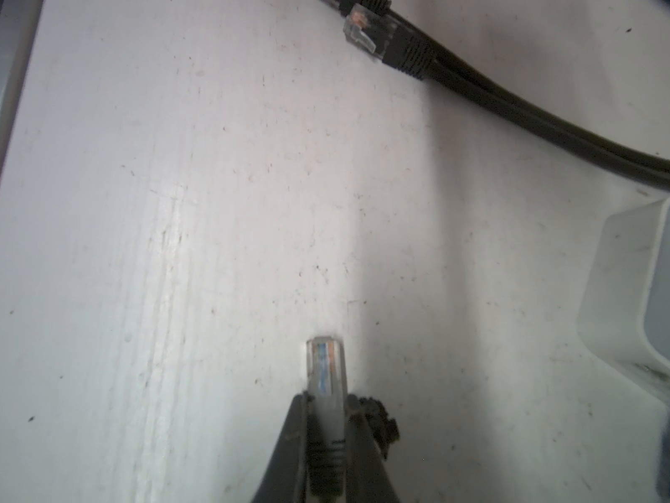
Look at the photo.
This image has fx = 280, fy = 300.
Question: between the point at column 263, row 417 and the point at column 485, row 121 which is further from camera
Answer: That would be the point at column 485, row 121.

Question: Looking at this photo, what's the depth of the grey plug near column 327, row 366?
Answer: It's about 9.9 cm away.

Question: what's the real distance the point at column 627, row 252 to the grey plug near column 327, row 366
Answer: I'd say 13.4 cm.

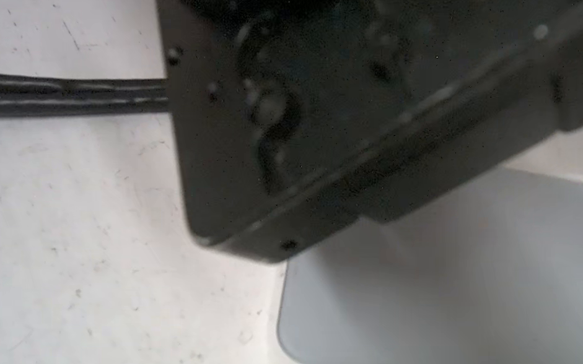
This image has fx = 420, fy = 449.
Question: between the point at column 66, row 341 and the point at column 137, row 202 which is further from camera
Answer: That would be the point at column 137, row 202.

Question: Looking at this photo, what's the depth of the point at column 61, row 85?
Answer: It's about 15.9 cm away.

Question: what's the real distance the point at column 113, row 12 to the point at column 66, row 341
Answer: I'd say 13.0 cm.

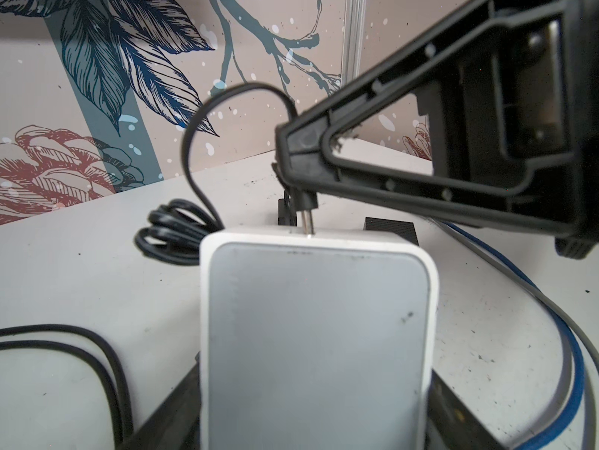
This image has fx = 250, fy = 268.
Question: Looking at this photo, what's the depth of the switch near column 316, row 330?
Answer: It's about 7.3 cm away.

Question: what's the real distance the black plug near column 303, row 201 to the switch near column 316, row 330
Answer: I'd say 3.6 cm.

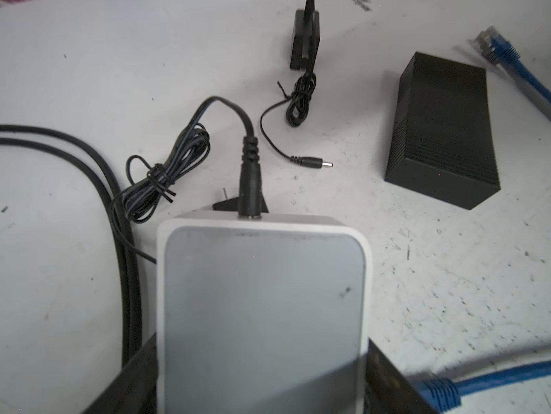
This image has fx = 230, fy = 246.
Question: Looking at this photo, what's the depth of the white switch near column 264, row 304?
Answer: It's about 7.4 cm away.

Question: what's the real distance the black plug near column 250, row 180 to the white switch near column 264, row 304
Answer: I'd say 3.9 cm.

